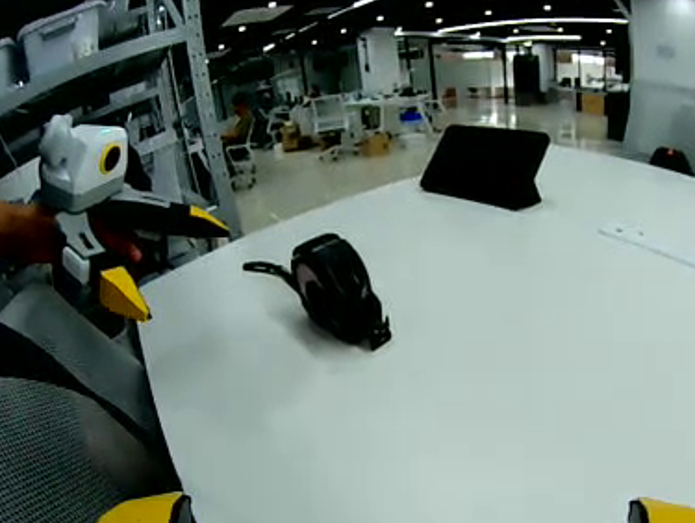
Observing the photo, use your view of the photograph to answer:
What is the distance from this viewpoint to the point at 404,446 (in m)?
0.237

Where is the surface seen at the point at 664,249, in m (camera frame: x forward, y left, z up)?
(0.401, -0.419, 0.030)

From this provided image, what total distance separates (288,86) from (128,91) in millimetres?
4095

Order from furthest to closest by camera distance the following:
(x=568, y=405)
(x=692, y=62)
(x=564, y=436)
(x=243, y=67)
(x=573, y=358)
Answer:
1. (x=243, y=67)
2. (x=692, y=62)
3. (x=573, y=358)
4. (x=568, y=405)
5. (x=564, y=436)

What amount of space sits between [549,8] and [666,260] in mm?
5957

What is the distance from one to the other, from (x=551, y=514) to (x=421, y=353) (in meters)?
0.173

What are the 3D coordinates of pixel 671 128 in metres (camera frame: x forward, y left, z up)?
(0.843, -0.950, 0.449)

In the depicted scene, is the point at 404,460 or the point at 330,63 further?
the point at 330,63

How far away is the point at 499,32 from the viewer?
4767 mm

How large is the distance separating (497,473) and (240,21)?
5.973 meters

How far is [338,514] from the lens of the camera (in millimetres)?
200

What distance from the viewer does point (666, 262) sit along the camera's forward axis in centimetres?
37.4

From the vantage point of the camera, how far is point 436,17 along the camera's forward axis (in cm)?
498.3

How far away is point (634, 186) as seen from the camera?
632mm

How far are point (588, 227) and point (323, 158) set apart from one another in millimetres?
4202

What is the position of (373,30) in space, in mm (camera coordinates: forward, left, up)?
(5144, -246, 3462)

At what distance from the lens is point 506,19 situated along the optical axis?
4643 mm

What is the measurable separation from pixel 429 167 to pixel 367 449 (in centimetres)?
60.6

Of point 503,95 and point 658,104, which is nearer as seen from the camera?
point 658,104

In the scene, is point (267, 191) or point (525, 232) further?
point (267, 191)

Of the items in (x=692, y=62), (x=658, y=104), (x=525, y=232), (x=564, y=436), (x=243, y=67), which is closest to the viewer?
(x=564, y=436)

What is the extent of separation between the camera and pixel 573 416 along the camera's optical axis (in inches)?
8.79

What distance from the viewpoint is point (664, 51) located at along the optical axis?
3091mm
